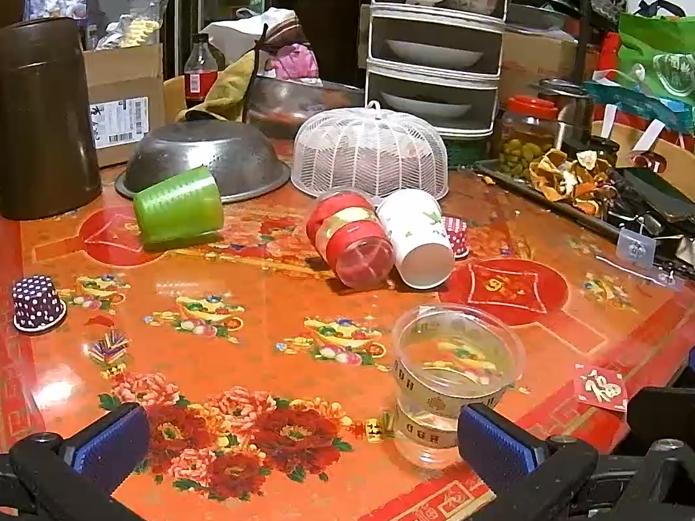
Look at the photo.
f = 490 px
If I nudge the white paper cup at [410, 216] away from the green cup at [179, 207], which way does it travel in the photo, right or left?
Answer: right
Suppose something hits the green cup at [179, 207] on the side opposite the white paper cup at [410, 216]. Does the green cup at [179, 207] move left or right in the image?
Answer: right
